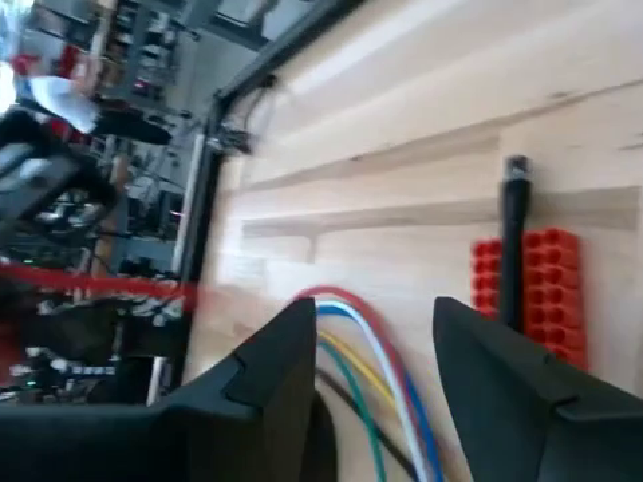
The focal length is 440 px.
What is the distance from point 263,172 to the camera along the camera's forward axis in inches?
19.92

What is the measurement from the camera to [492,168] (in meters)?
0.222

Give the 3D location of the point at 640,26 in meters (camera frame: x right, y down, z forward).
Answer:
(0.131, -0.088, 0.169)

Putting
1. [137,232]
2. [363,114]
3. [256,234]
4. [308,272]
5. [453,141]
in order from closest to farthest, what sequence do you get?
1. [453,141]
2. [363,114]
3. [308,272]
4. [256,234]
5. [137,232]

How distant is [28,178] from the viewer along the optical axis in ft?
0.606

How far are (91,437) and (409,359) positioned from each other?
23.3 cm

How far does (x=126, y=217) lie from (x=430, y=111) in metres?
1.987

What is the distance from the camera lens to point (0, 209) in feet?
0.577

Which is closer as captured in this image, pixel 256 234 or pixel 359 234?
pixel 359 234

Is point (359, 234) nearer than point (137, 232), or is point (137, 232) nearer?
point (359, 234)

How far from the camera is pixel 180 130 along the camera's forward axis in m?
4.446

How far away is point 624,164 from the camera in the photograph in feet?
0.544

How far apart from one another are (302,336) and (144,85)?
5.162 m

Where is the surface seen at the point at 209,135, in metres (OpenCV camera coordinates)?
(-0.167, -0.158, 0.655)

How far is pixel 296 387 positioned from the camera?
0.075m

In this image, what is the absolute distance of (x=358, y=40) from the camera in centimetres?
36.8

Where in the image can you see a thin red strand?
(102,284)
